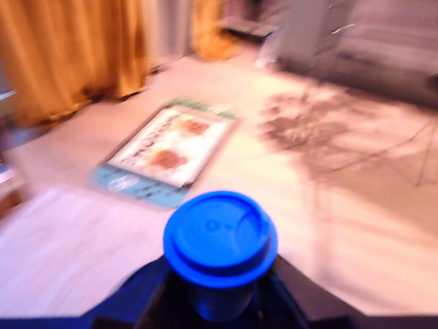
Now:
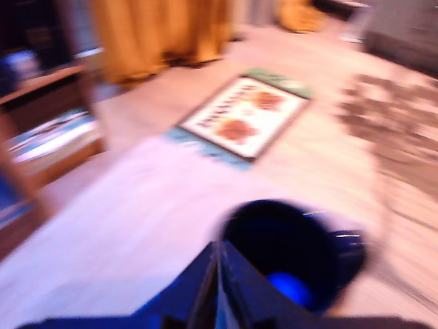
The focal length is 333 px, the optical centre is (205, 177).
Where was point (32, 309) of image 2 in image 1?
out of view
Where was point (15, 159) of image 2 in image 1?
out of view
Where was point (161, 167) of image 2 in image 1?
[63, 221]
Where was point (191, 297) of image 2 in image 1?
on the gripper
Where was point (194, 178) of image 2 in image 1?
[105, 229]
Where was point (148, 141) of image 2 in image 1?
[46, 192]
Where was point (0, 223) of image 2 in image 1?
out of view
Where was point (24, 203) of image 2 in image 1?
out of view
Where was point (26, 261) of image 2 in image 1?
out of view
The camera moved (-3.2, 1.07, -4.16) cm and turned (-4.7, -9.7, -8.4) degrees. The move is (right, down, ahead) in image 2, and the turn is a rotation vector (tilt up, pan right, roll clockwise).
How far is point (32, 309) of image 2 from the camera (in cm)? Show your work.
In image 1: out of view, so can't triangulate
Estimated depth: about 26.8 cm
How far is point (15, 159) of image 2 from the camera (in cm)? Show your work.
In image 1: out of view, so can't triangulate
Estimated depth: about 44.6 cm
